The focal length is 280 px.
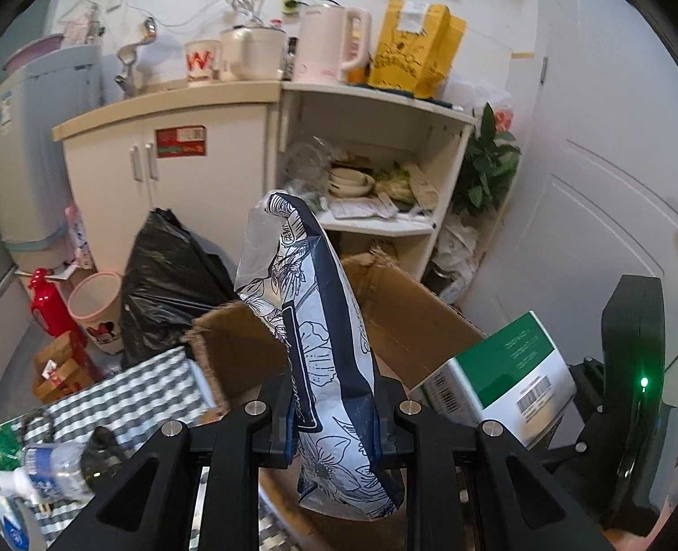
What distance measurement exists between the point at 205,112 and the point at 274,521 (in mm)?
710

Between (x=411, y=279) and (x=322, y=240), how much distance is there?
225mm

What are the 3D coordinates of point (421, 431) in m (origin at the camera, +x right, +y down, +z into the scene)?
(0.023, 0.043, 0.066)

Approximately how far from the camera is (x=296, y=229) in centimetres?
8.8

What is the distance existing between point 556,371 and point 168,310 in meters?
0.770

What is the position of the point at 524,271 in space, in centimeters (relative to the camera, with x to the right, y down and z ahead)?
(62.3, -2.0, 77.9)

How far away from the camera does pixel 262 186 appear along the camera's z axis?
2.057 ft

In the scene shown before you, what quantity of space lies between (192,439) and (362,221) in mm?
731

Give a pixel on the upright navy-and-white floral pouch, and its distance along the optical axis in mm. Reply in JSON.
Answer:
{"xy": [314, 319], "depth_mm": 80}

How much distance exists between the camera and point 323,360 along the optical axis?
0.077m

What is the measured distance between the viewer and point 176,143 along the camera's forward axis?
530 mm

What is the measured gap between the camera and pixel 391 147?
94.6 centimetres

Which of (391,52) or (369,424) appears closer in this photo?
(369,424)

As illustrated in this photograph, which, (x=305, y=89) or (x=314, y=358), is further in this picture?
(x=305, y=89)

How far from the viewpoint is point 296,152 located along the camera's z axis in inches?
27.98

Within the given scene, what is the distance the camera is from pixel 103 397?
0.688ft

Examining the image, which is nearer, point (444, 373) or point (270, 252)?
point (270, 252)

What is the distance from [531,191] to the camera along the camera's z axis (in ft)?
2.438
